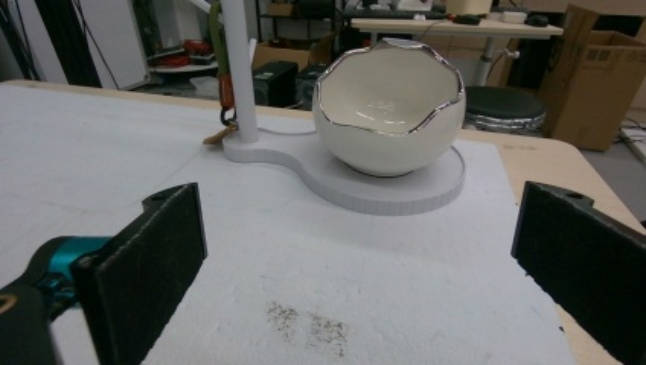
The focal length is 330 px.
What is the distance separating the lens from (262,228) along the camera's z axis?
26.1cm

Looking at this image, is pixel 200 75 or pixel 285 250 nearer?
pixel 285 250

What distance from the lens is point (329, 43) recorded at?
253.4 centimetres

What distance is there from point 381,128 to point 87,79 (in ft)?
4.589

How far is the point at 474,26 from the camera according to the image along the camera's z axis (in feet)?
4.331

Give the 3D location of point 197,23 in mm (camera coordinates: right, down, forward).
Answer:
(-1158, -1488, 3054)

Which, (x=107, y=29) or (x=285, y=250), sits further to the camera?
(x=107, y=29)

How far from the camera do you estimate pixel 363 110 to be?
0.328 metres

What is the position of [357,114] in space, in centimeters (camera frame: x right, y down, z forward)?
(3.5, -6.8, 32.7)

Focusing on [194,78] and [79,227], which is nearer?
[79,227]

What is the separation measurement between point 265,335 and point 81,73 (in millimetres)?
1470

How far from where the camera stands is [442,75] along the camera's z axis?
29.0 centimetres

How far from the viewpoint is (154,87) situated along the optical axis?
2580 mm

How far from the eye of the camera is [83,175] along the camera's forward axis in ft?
1.061

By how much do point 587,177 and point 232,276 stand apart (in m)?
0.385

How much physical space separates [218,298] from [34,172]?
268 mm

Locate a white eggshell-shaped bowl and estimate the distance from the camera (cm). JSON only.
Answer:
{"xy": [389, 107], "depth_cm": 32.5}

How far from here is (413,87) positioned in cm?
31.0
